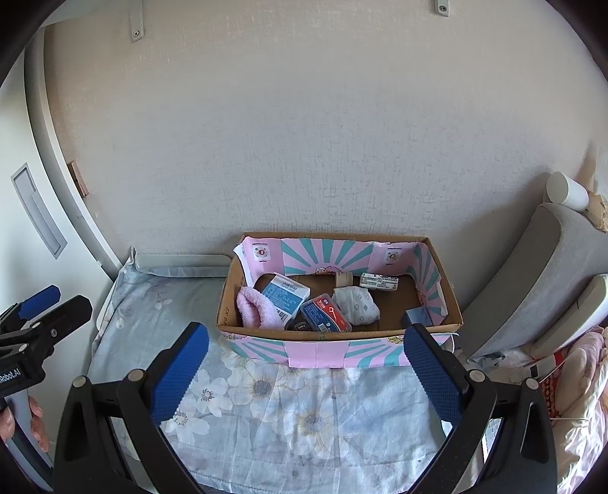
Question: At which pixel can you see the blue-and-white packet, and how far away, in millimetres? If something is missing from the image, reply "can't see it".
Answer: (285, 293), 363mm

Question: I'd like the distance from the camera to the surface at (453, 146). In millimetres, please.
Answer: Around 255mm

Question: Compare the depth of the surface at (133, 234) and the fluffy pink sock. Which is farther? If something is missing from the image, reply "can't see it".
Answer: The surface at (133, 234)

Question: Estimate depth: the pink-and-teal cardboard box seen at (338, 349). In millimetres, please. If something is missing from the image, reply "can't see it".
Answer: Around 261mm

